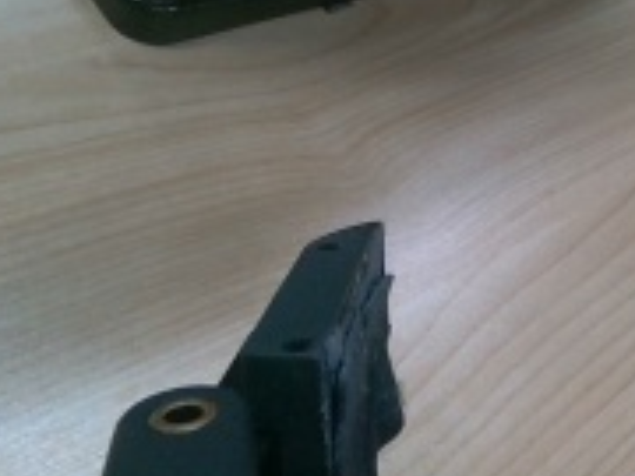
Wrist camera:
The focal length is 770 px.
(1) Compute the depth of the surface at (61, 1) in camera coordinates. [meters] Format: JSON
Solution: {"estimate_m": 0.221}
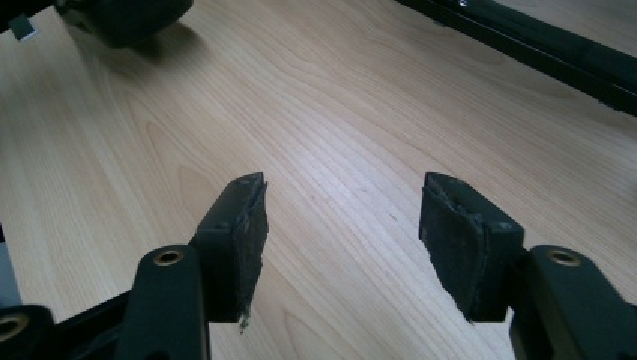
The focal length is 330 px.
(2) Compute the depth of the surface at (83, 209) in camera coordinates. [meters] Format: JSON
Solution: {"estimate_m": 0.232}
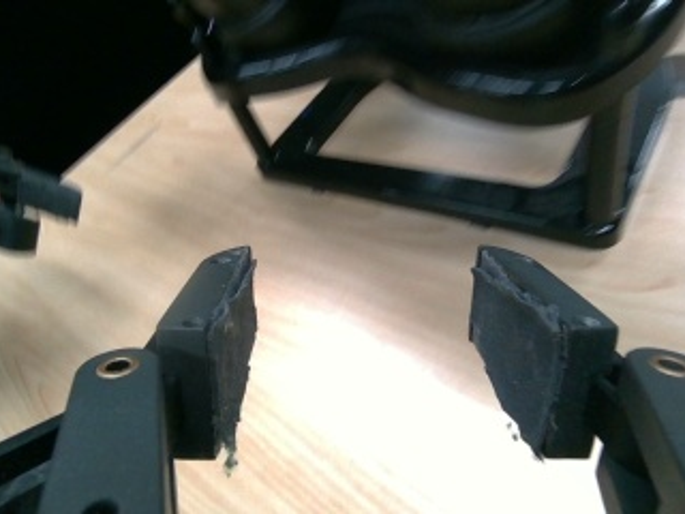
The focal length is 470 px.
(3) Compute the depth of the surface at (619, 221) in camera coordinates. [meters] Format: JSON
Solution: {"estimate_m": 0.242}
